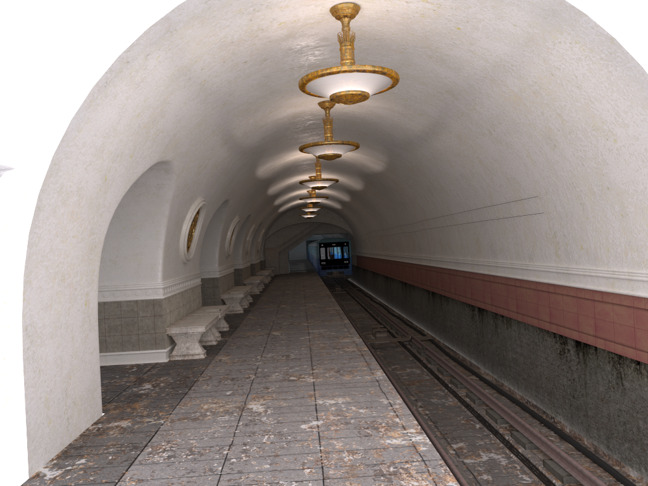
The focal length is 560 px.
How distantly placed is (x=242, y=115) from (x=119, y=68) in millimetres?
3859

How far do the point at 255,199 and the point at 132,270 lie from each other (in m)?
9.26

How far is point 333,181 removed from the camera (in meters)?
13.9

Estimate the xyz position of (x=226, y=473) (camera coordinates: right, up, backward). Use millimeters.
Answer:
(-725, -1717, -4190)

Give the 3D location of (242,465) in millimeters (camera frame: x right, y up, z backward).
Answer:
(-631, -1713, -4321)

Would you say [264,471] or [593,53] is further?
[593,53]

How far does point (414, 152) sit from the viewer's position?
11.2 metres

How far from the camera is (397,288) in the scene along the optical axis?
20755 millimetres

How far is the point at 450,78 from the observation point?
702 cm

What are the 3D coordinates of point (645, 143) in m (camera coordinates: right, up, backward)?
(2.90, 0.90, -5.06)

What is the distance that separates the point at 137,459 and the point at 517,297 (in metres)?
6.46

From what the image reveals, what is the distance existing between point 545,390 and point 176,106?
652 cm

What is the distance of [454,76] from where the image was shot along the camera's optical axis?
6.90 metres

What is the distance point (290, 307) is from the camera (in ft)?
50.4

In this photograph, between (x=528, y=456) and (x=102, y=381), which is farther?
(x=102, y=381)

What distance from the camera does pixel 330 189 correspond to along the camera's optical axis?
22.8 metres

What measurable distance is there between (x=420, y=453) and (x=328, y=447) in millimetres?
750

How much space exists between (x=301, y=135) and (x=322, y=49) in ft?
16.3

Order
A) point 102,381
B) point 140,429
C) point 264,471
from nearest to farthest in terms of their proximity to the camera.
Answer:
1. point 264,471
2. point 140,429
3. point 102,381

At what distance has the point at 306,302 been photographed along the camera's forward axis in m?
16.7

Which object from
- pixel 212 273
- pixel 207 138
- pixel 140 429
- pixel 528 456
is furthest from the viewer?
pixel 212 273

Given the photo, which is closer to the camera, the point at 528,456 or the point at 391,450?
the point at 391,450

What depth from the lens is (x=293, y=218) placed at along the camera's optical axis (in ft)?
109
